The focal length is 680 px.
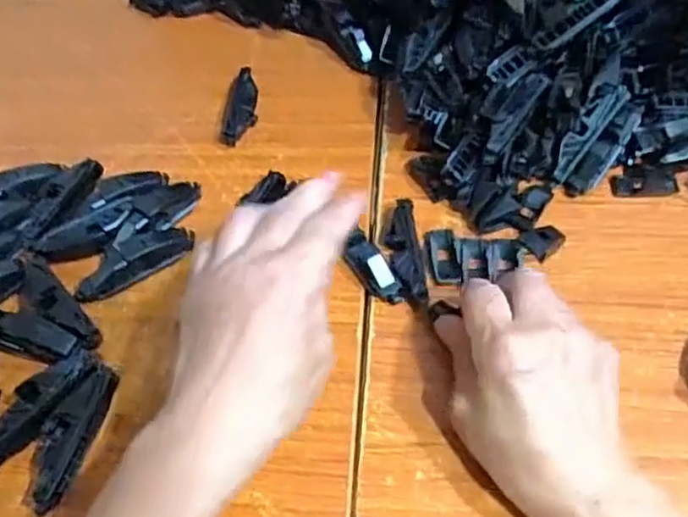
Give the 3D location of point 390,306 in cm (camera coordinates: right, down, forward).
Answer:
(2.8, 2.9, 41.4)

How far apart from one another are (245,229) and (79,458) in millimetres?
155

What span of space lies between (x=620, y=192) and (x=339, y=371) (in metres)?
0.23

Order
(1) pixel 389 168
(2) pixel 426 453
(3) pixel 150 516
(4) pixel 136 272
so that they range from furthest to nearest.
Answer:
1. (1) pixel 389 168
2. (4) pixel 136 272
3. (2) pixel 426 453
4. (3) pixel 150 516

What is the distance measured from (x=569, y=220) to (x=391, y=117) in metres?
0.16

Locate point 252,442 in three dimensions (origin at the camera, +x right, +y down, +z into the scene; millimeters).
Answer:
(-40, 81, 296)

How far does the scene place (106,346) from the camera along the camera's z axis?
0.41 meters

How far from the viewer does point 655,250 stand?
1.439 ft

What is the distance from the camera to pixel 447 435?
36.3cm

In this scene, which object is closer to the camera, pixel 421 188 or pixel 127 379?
pixel 127 379

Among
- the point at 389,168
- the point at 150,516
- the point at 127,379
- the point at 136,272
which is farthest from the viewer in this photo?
the point at 389,168

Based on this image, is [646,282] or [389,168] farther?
[389,168]

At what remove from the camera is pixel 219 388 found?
0.30 meters

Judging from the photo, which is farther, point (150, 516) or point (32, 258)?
point (32, 258)

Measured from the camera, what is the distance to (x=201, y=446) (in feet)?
0.96

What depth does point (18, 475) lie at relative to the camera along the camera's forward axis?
0.37 m

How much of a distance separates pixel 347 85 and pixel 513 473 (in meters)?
0.35

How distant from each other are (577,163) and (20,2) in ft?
1.80

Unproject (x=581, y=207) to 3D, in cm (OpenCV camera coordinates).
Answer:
(16.1, -3.5, 45.9)

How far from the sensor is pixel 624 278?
427 mm

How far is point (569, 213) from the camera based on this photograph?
1.496 feet

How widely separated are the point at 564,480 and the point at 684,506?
0.303 feet

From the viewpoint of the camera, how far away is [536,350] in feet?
1.05
